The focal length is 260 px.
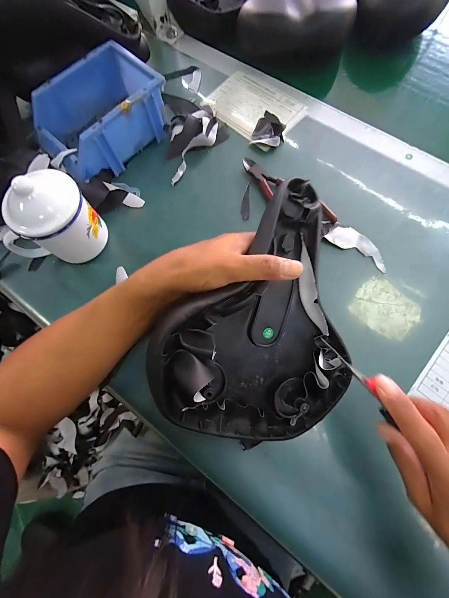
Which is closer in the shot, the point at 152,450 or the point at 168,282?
the point at 168,282

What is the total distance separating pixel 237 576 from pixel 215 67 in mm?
751

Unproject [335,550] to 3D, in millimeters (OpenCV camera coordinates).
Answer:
(110, 251, 258)

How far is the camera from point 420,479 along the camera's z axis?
0.191 m

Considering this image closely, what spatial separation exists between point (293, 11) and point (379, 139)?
233 millimetres

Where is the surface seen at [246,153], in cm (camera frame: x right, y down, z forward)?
(3.4, -22.9, 40.5)

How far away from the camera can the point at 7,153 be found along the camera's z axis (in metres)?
0.364

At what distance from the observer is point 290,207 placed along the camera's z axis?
23.7 cm

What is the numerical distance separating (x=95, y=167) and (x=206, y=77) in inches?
13.29

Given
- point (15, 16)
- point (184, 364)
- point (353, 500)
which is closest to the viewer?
point (184, 364)

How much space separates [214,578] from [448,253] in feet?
1.392

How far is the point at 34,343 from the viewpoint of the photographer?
8.81 inches

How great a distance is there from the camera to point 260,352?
9.63 inches

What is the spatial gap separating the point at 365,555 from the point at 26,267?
1.729 ft

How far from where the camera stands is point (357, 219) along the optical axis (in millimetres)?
364

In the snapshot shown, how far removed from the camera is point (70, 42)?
0.416 metres

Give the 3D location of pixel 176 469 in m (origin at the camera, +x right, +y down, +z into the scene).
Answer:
(-0.074, 0.263, 0.398)

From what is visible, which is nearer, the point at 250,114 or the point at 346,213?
the point at 346,213

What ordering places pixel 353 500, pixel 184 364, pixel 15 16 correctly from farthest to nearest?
pixel 15 16, pixel 353 500, pixel 184 364

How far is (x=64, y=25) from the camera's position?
393 millimetres

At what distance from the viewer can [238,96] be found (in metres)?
0.436

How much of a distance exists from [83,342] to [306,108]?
477mm

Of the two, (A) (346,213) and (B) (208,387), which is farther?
(A) (346,213)
